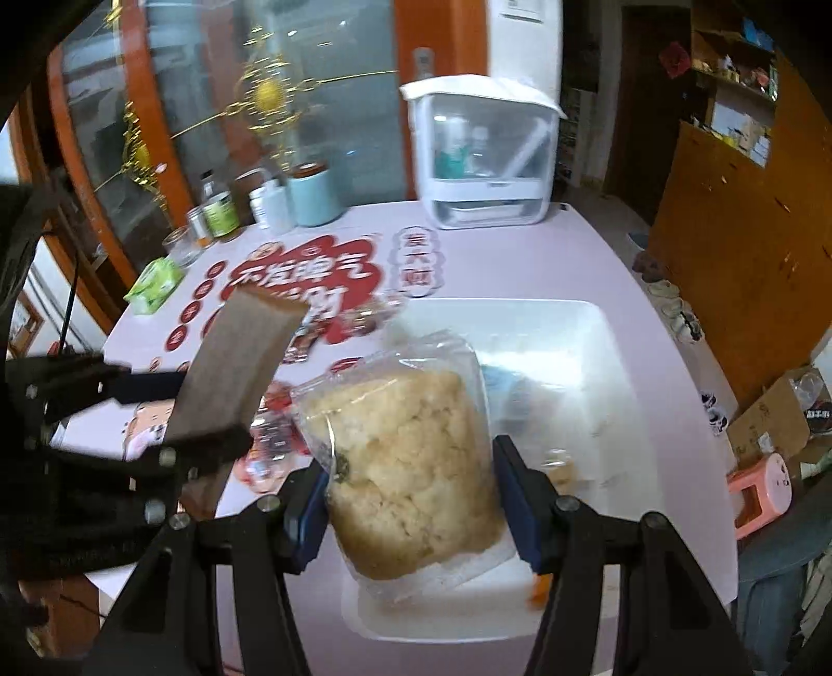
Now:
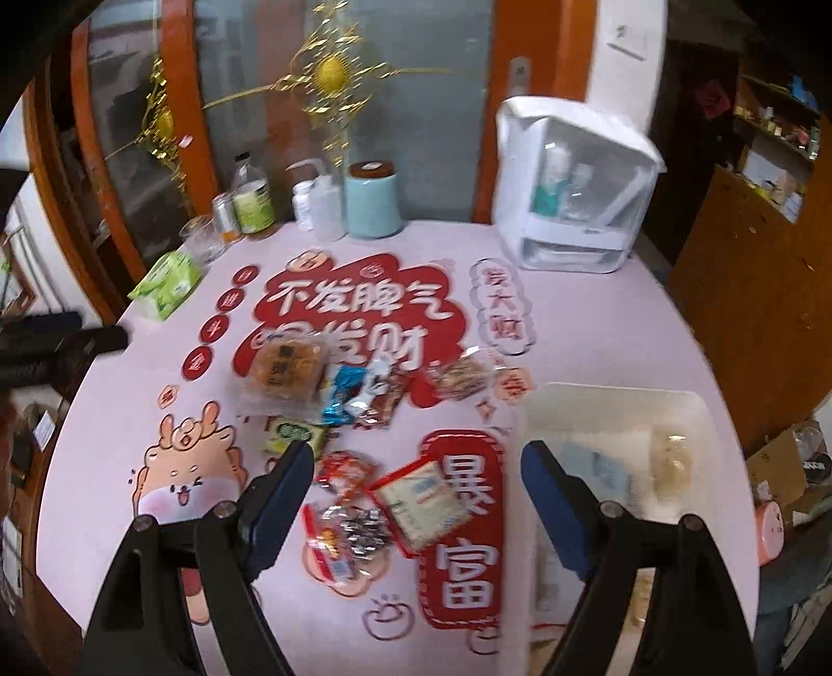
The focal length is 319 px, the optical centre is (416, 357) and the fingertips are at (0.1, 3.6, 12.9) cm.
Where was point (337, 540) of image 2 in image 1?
[256, 443]
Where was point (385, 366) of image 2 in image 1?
[309, 317]
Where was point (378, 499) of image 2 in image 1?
[286, 410]
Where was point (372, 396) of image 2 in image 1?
[294, 338]
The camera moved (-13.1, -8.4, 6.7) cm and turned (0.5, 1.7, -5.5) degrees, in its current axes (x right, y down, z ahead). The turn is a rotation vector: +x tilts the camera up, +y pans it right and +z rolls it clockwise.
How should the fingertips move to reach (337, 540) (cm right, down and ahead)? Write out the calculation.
In image 1: (256, 443)
Lens distortion: too large to triangulate
Depth ≈ 24.9 cm
Right of the camera ≈ -7.2 cm
Down from the camera ≈ 16.6 cm
From the fingertips = (right, down, depth) - fingertips = (-7.2, 16.6, 24.9) - (0.1, 3.6, 12.9) = (-7.3, 13.0, 12.0) cm
Would the fingertips close on that exact spot? no
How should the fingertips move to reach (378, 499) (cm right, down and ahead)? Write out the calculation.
In image 1: (286, 410)
Lens distortion: too large to triangulate
Depth ≈ 27.9 cm
Right of the camera ≈ -3.6 cm
Down from the camera ≈ 13.5 cm
From the fingertips = (right, down, depth) - fingertips = (-3.6, 13.5, 27.9) - (0.1, 3.6, 12.9) = (-3.7, 9.9, 15.0) cm
Would the fingertips close on that exact spot? no
